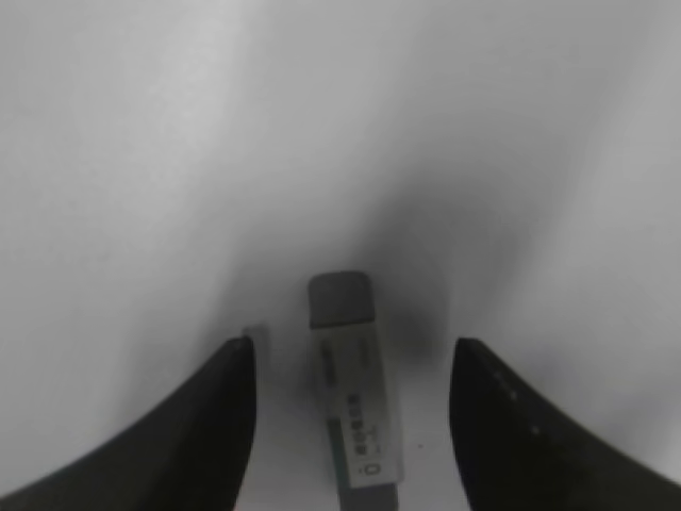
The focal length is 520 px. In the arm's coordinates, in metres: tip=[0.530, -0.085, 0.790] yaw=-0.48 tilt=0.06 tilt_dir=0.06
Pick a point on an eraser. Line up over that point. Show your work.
Eraser: pixel (353, 406)
Spot straight below the gripper: (352, 392)
Gap right in the picture ~ 0.000 m
Gap up in the picture ~ 0.003 m
Picture right, in the arm's axes = (cos(yaw), sin(yaw)) = (cos(-0.48), sin(-0.48)) = (0.887, -0.462)
Picture up, in the arm's axes = (-sin(yaw), cos(yaw)) = (0.462, 0.887)
Move = gap right * picture right + gap up * picture up = 0.000 * (0.887, -0.462) + 0.003 * (0.462, 0.887) = (0.001, 0.003) m
Goal = tip + move = (0.530, -0.085) + (0.001, 0.003) = (0.531, -0.082) m
Distance to move = sqrt(0.001**2 + 0.003**2) = 0.003 m
Lined up to begin with (within 0.02 m)? 0.003 < 0.02, so yes
